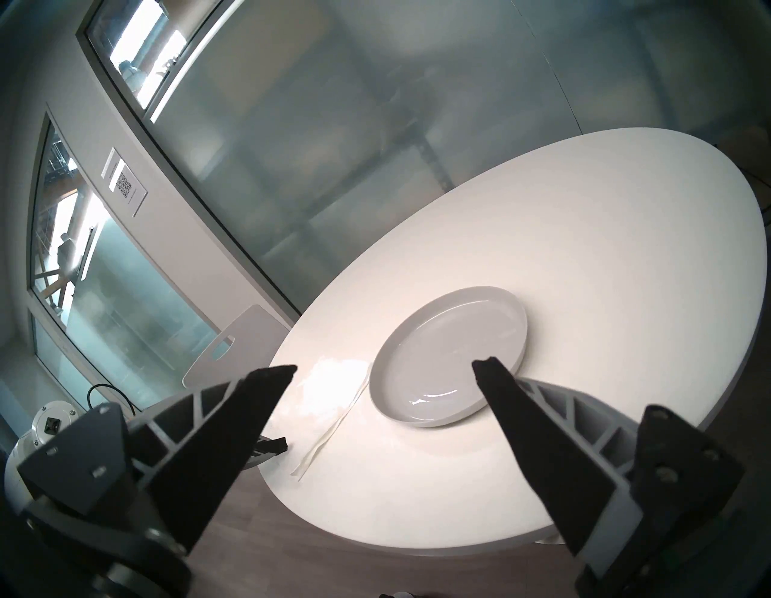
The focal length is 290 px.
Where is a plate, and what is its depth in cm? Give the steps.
Pixel: (449, 354)
Endpoints: (393, 420), (508, 292)
Size in the image = sqrt((508 - 393)^2 + (420 - 292)^2) = 172 px
Real size: about 18.0 cm
Depth = focal length * real size / size in the image = 290 * 18.0 / 172 = 30.3 cm
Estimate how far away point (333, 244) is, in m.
1.228
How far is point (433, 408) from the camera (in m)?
0.268
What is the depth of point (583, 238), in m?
0.326
